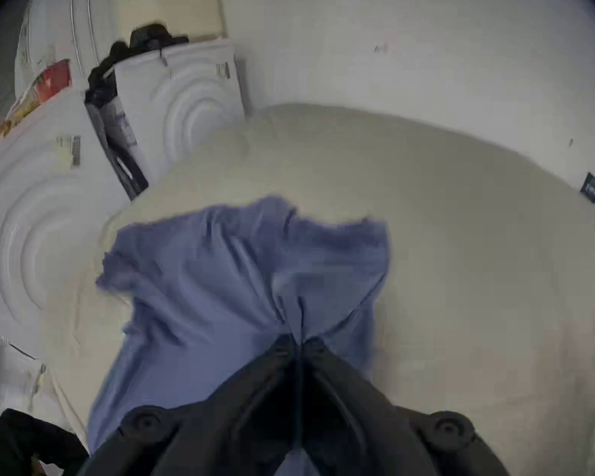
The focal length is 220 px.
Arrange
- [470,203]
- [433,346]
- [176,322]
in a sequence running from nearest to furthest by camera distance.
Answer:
[433,346] < [176,322] < [470,203]

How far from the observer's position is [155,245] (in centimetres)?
27.3

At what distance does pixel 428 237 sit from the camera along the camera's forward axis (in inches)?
10.04

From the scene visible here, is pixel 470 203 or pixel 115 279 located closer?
pixel 115 279

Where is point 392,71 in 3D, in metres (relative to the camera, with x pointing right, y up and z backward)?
(0.363, 0.658, -0.625)

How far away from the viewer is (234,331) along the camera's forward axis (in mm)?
190

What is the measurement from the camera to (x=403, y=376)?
0.149 m

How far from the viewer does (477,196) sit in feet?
1.028

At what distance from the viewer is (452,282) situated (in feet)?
0.673

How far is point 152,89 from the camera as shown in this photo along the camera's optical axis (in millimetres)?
434

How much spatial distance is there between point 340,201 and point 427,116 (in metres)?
0.739

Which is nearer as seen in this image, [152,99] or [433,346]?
[433,346]

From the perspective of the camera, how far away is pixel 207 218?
0.954 feet

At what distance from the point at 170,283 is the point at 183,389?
0.122 metres

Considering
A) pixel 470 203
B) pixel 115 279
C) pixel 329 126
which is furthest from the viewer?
pixel 329 126

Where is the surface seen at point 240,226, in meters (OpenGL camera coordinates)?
(-0.075, 0.016, -0.278)

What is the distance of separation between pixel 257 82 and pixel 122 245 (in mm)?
969

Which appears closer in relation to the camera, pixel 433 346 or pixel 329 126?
pixel 433 346

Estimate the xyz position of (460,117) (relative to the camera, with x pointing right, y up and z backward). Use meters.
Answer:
(0.650, 0.496, -0.613)

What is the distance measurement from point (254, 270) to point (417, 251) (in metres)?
0.197

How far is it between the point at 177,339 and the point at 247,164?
1.166 ft

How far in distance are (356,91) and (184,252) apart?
0.886m

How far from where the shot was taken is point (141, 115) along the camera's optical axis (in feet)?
1.436
